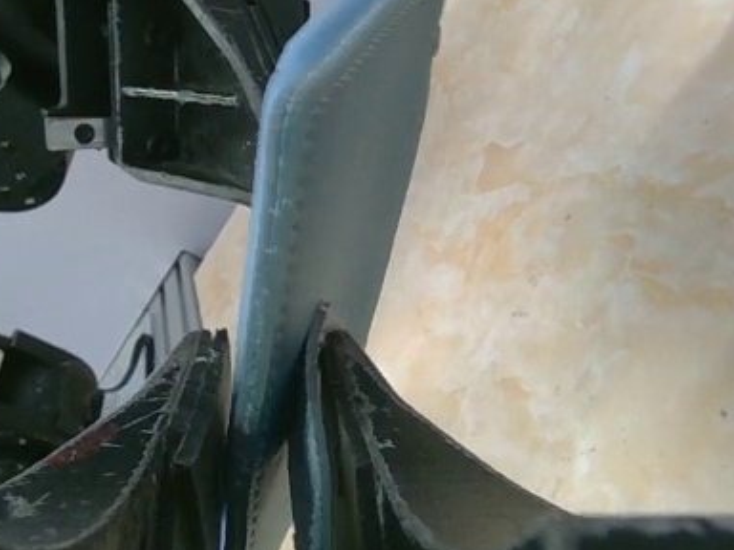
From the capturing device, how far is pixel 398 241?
0.458 m

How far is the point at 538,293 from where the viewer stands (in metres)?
0.346

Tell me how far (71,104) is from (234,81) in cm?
5.9

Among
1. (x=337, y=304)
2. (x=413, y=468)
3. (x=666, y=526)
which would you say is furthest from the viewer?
(x=337, y=304)

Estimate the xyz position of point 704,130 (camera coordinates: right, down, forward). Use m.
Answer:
(0.121, -0.053, 0.308)

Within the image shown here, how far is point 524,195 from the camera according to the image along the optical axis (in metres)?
0.381

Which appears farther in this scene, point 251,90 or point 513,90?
point 513,90

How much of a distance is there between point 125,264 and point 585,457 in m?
0.595

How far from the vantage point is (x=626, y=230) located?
319 mm

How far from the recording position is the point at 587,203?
34.4 centimetres

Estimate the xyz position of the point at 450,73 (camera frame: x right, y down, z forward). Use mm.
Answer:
(49, -121, 496)

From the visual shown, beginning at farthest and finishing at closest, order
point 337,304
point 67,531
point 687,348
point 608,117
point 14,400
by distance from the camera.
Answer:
point 14,400 → point 608,117 → point 687,348 → point 337,304 → point 67,531

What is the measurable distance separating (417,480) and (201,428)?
2.9cm

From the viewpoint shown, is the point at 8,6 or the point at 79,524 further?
the point at 8,6

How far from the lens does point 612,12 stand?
386 mm

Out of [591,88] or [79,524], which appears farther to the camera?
[591,88]

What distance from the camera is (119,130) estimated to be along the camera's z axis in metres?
0.221

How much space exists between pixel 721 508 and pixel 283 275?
0.180 meters

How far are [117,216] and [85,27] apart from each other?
568 millimetres

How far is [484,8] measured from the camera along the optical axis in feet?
1.628

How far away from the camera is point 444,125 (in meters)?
0.475

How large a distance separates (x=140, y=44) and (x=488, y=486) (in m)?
0.172

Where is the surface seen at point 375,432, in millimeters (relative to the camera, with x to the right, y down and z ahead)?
(1, 18, 96)
